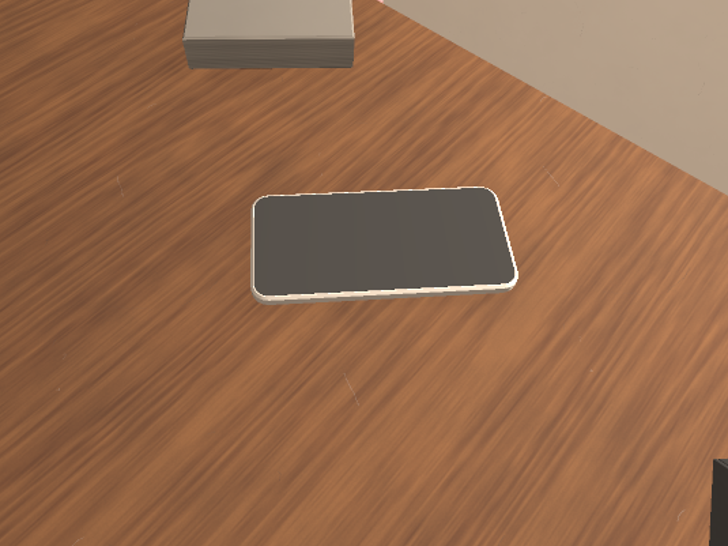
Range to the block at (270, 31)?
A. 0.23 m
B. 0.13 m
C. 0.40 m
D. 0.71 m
C
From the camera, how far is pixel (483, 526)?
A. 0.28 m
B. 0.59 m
A
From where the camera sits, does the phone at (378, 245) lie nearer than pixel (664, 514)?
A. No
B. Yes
A
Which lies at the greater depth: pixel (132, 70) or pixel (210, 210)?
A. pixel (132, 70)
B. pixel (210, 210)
A
